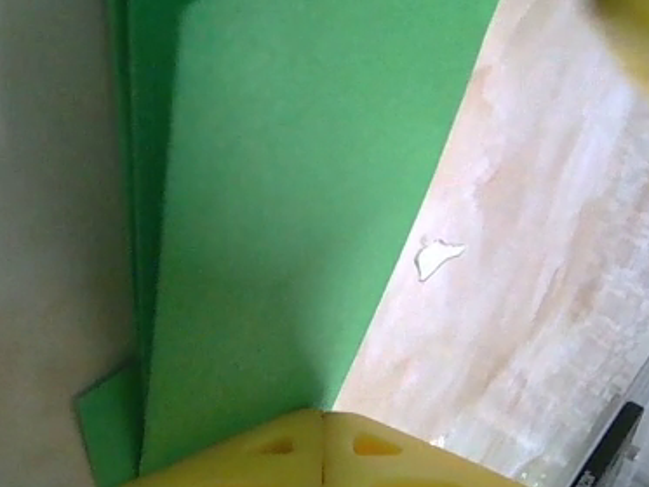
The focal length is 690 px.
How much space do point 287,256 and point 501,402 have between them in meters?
0.129

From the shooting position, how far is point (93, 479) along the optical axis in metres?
0.068

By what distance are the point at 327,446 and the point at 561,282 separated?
0.117 m

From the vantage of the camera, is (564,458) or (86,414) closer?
(86,414)

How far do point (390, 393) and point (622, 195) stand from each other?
11.4cm

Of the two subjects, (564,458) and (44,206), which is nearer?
(44,206)

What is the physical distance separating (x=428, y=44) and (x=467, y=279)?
0.061 m

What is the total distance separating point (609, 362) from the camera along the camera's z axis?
30.7 centimetres

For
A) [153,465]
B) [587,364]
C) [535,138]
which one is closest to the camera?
[153,465]

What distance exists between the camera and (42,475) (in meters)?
0.062

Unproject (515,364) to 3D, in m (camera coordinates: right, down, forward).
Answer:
(0.049, 0.031, 0.177)

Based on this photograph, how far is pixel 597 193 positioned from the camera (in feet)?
0.572

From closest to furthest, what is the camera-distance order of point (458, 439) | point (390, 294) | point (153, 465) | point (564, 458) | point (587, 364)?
1. point (153, 465)
2. point (390, 294)
3. point (458, 439)
4. point (587, 364)
5. point (564, 458)

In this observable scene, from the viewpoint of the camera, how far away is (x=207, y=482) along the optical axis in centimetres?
7.4

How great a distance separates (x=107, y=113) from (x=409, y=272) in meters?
0.063

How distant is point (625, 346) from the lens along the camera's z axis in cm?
32.2

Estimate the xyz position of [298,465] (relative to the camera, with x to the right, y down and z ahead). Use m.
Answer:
(-0.003, 0.024, 0.076)

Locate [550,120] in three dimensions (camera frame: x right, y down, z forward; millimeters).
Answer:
(42, -23, 127)

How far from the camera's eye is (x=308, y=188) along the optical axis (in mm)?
69

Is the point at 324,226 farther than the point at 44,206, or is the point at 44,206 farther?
the point at 324,226

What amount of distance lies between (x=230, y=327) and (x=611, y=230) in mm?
164

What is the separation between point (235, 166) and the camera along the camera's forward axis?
0.059 metres

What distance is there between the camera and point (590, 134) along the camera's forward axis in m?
0.150
